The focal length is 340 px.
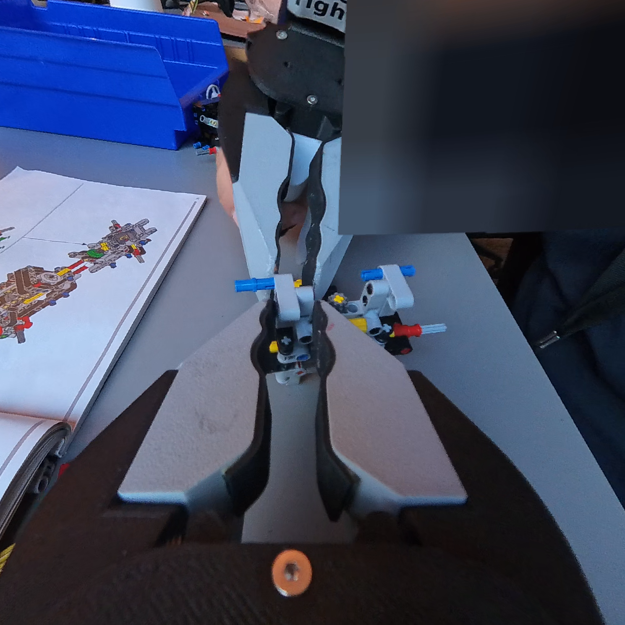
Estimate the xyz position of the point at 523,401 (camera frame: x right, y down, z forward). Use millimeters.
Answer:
(134, 59, 220)

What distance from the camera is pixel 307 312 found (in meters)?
0.144

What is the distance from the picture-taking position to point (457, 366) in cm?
23.4

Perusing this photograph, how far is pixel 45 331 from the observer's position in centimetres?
20.7

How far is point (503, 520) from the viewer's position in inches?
2.33

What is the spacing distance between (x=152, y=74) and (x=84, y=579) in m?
0.451

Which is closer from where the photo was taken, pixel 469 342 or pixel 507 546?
pixel 507 546

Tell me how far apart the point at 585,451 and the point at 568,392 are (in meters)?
0.078

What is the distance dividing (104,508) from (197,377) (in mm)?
37

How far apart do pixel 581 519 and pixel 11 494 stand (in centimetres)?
26.7

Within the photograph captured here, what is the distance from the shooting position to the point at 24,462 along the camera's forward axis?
13.4 centimetres

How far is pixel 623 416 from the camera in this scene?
0.765ft

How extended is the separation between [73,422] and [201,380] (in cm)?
13.1

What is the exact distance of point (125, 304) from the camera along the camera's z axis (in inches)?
9.10

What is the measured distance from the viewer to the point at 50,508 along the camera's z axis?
0.057 meters

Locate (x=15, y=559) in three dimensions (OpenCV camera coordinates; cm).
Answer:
(-4.8, 4.0, 4.9)

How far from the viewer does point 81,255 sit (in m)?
0.264

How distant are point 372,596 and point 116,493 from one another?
0.159 ft

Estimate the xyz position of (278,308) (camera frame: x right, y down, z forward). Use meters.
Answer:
(-0.014, -0.001, 0.135)
